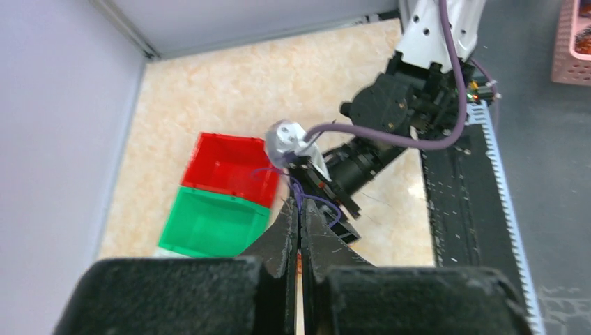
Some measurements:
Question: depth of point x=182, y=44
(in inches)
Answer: I'd say 35.2 inches.

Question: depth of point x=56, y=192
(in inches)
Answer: I'd say 24.7 inches.

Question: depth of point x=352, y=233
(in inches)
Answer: I'd say 14.9 inches.

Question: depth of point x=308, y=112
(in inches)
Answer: I'd say 26.6 inches.

